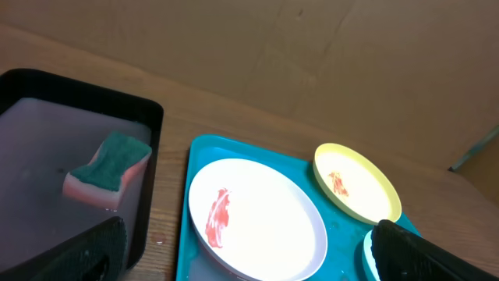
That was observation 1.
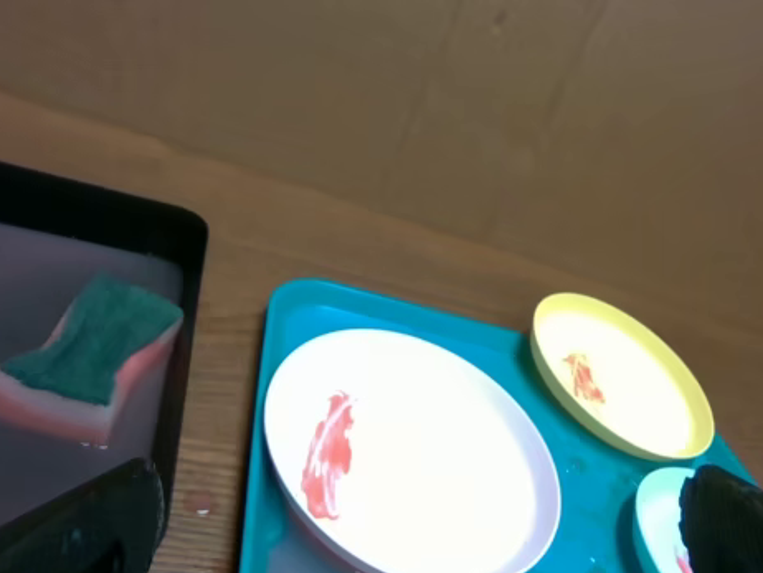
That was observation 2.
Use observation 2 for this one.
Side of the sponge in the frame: left.
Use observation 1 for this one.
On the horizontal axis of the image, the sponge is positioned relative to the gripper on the left.
